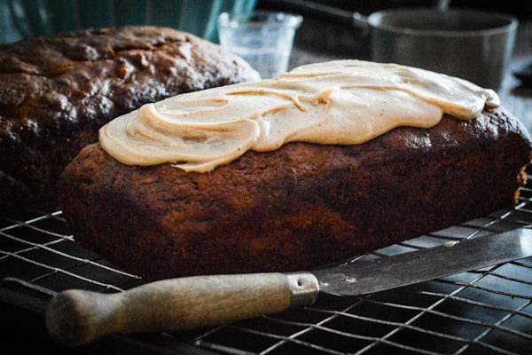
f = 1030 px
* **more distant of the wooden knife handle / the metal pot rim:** the metal pot rim
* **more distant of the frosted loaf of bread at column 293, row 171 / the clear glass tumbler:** the clear glass tumbler
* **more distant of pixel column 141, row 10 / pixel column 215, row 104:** pixel column 141, row 10
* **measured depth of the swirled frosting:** 459 millimeters
